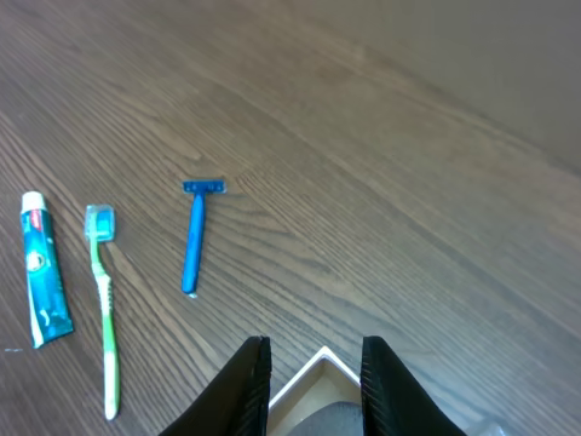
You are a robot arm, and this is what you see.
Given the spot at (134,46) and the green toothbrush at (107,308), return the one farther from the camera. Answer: The spot at (134,46) is deeper.
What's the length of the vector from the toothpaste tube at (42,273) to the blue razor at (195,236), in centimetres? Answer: Looks like 13.2 centimetres.
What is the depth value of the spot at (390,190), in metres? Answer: Roughly 0.387 metres.
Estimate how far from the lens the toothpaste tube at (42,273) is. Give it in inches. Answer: Estimated at 13.7 inches.
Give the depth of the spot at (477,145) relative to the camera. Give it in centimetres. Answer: 40.8 centimetres.
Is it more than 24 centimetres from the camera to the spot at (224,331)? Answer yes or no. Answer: Yes.
